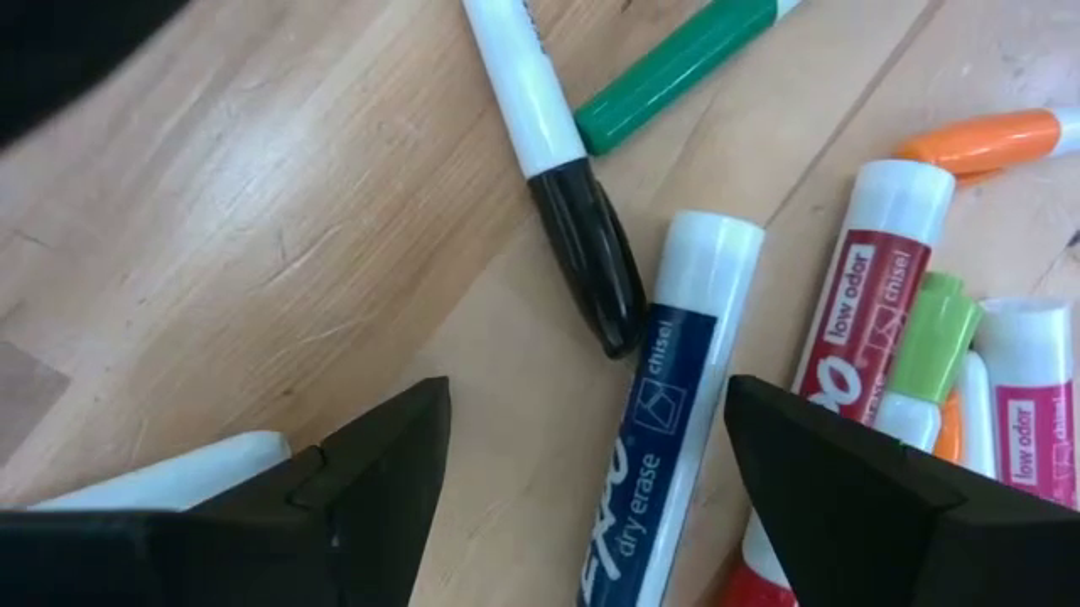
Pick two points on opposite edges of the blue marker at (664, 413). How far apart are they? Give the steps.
True size ~ 1.6 cm
Opposite edges: (626, 404), (711, 425)
Size in the image = sqrt((711 - 626)**2 + (425 - 404)**2) = 88 px
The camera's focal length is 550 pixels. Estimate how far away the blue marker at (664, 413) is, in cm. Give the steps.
Depth = focal length * true size / size in the image = 550 * 1.6 / 88 = 10.0 cm
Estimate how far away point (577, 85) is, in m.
0.103
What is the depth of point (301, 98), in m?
0.093
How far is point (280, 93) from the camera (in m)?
0.092
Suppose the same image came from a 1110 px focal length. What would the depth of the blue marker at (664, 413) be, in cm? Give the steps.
Depth = focal length * true size / size in the image = 1110 * 1.6 / 88 = 20.2 cm
